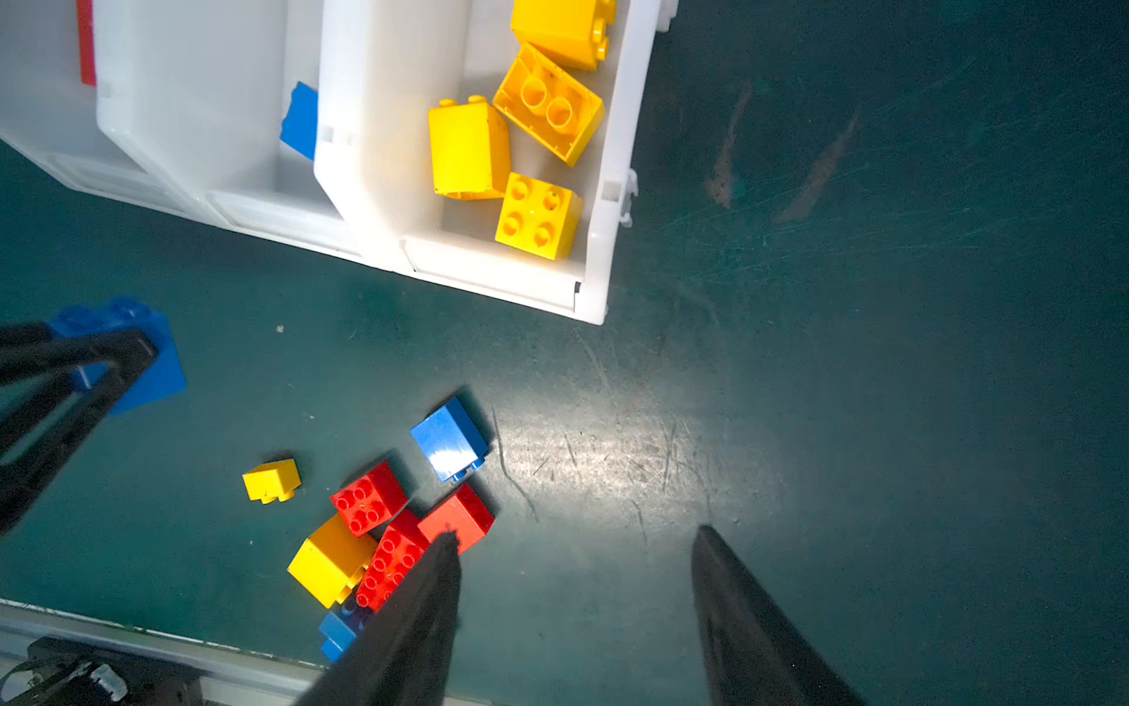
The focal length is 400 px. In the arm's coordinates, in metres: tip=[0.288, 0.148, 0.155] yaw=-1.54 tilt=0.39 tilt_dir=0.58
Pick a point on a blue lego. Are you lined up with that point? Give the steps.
Blue lego: pixel (453, 445)
Spot straight below the gripper: (615, 397)
Error right in the picture ≈ -0.100 m
Error up in the picture ≈ -0.031 m
Picture right, in the arm's axes = (cos(yaw), sin(yaw)) = (cos(-1.54), sin(-1.54)) = (0.031, -1.000)
Picture up, in the arm's axes = (-sin(yaw), cos(yaw)) = (1.000, 0.031)
Move = error right × picture right + error up × picture up = -0.100 × (0.031, -1.000) + (-0.031) × (1.000, 0.031) = (-0.034, 0.099) m
New position = tip + move = (0.288, 0.148) + (-0.034, 0.099) = (0.254, 0.247) m
Distance to move = √((-0.034)² + 0.099²) = 0.105 m
Lined up (within 0.02 m)? 0.105 ≥ 0.02, so no
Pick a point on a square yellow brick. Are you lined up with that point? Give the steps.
Square yellow brick: pixel (335, 555)
Spot straight below the gripper: (615, 397)
Error right in the picture ≈ -0.183 m
Error up in the picture ≈ -0.106 m
Picture right, in the arm's axes = (cos(yaw), sin(yaw)) = (cos(-1.54), sin(-1.54)) = (0.031, -1.000)
Picture up, in the arm's axes = (-sin(yaw), cos(yaw)) = (1.000, 0.031)
Move = error right × picture right + error up × picture up = -0.183 × (0.031, -1.000) + (-0.106) × (1.000, 0.031) = (-0.112, 0.180) m
New position = tip + move = (0.288, 0.148) + (-0.112, 0.180) = (0.176, 0.328) m
Distance to move = √((-0.112)² + 0.180²) = 0.212 m
Lined up (within 0.02 m)? 0.212 ≥ 0.02, so no
